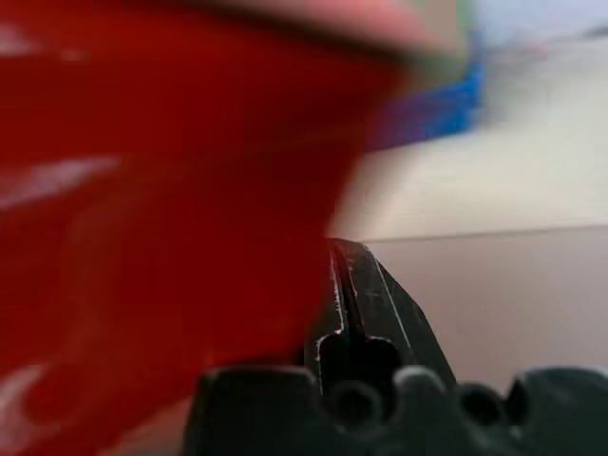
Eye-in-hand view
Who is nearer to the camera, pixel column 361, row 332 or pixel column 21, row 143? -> pixel column 361, row 332
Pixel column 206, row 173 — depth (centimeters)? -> roughly 8.4 cm
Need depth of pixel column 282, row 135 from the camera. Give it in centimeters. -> roughly 9.4 cm
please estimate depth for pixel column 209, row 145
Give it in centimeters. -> roughly 8.5 cm
